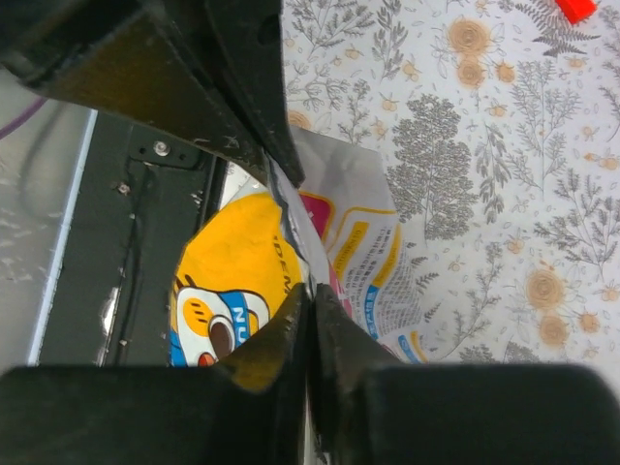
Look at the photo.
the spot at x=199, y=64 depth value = 10 centimetres
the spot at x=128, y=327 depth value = 40 centimetres
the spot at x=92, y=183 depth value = 42 centimetres
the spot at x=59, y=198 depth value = 41 centimetres
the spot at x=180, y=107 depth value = 10 centimetres
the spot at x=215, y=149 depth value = 12 centimetres
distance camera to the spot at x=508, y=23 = 46 centimetres
